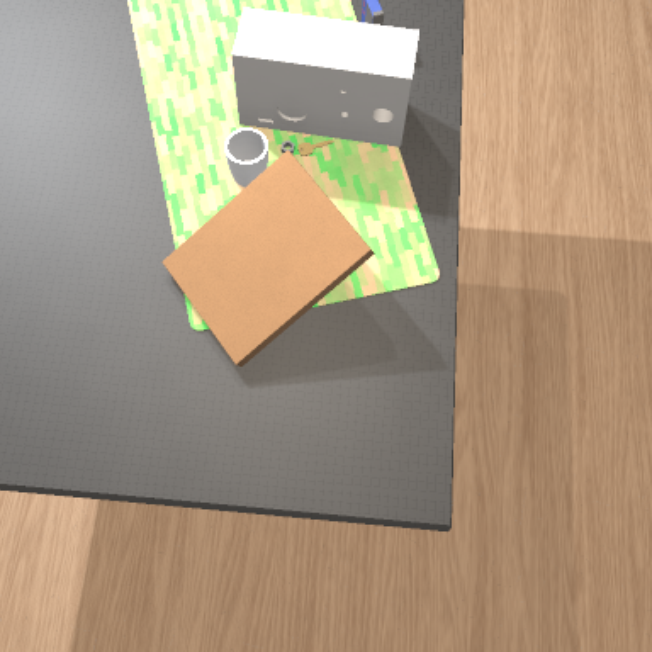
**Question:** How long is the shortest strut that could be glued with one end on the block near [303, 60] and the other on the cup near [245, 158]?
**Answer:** 1.8in.

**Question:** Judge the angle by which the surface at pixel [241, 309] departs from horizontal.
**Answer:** 23 degrees.

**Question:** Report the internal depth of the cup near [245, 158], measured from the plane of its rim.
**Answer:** 2.2in.

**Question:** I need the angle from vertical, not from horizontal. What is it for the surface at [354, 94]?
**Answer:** 0 degrees.

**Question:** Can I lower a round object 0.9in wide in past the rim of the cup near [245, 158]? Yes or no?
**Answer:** Yes.

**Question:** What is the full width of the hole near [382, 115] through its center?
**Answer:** 1.1in.

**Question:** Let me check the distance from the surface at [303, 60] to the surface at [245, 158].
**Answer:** 6.1in.

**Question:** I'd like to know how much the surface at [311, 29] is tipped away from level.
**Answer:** 0 degrees.

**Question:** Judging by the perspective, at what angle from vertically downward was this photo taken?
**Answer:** 24 degrees.

